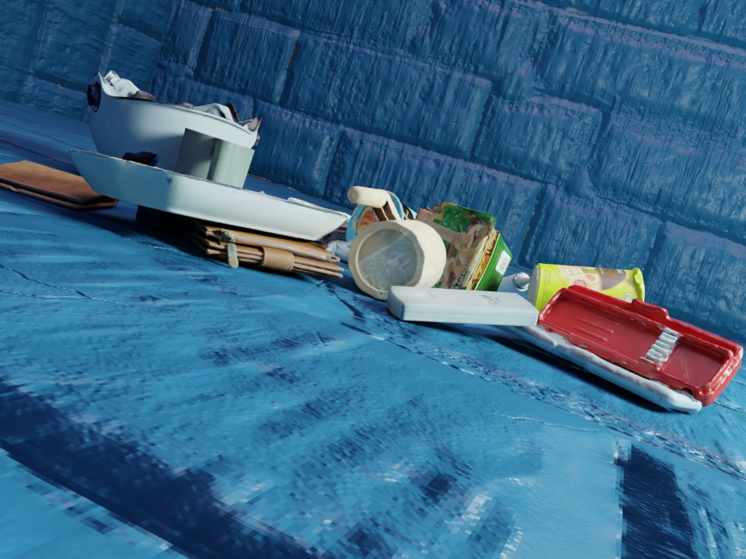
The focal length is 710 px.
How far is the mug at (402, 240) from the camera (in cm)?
74.3
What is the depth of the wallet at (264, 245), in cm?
67.1
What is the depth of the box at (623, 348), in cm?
68.9
